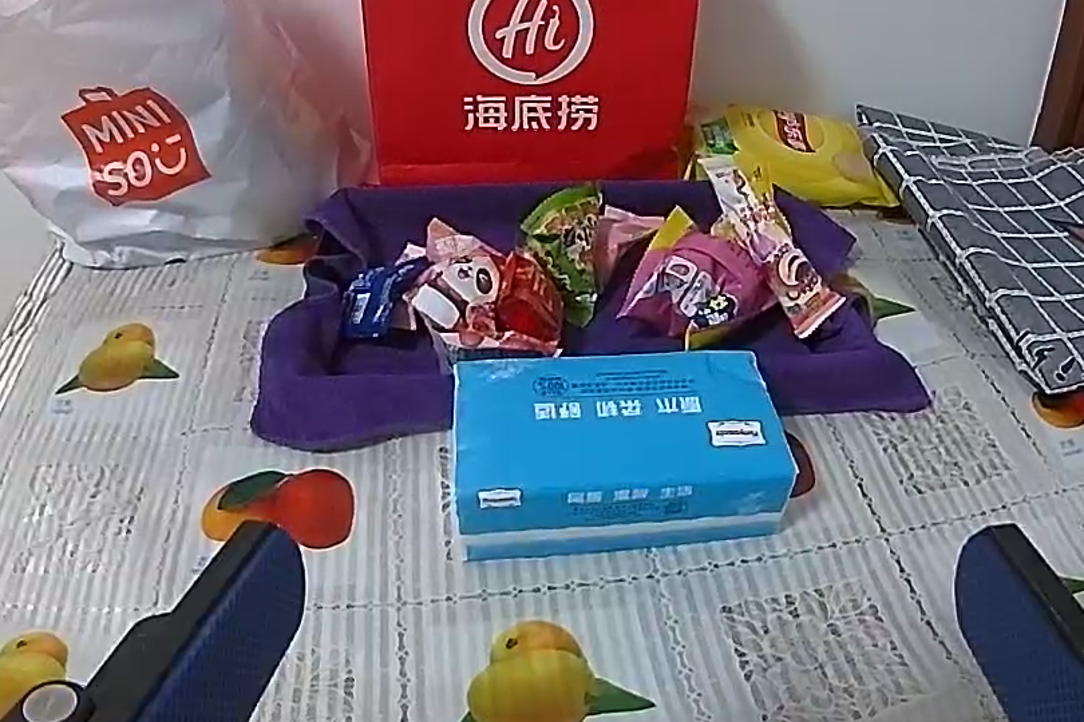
[INFO] the blue tissue pack long side (cm): 15.2
[INFO] grip width for the blue tissue pack (cm): 9.3
[INFO] the white Miniso bag depth (from camera) (cm): 43.6
[INFO] camera depth of the purple towel (cm): 41.1
